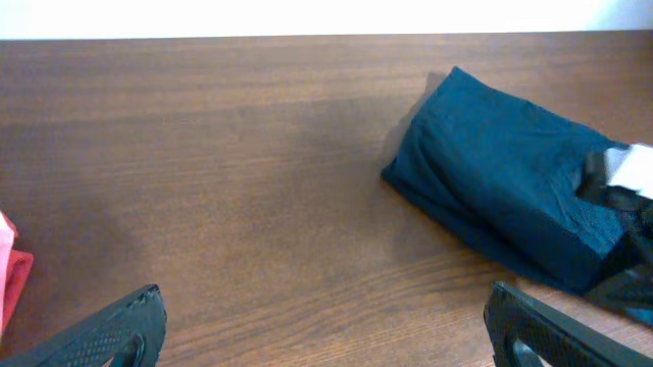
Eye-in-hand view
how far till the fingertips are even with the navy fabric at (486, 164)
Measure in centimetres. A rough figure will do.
~30 centimetres
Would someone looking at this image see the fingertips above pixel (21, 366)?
Yes
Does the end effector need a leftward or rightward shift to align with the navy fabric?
Right
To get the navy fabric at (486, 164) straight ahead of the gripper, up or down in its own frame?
Down
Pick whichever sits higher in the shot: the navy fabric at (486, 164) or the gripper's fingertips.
The navy fabric at (486, 164)
